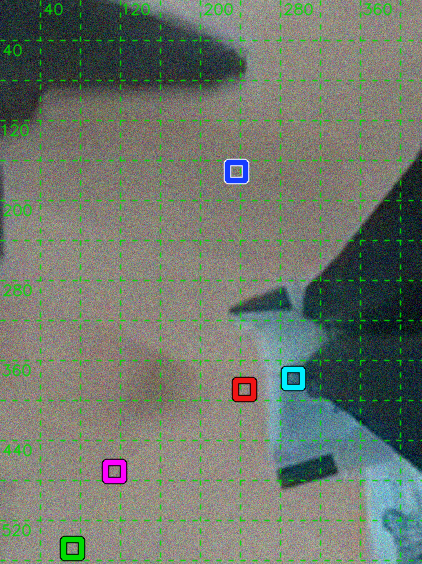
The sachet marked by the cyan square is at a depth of 4 inches.
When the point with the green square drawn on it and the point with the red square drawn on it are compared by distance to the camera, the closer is the point with the red square drawn on it.
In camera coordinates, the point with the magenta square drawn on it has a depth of 17 inches.
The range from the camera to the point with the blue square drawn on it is 15 inches.
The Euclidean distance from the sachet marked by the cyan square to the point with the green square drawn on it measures 14 inches.
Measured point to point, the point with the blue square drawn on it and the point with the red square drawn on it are 3 inches apart.
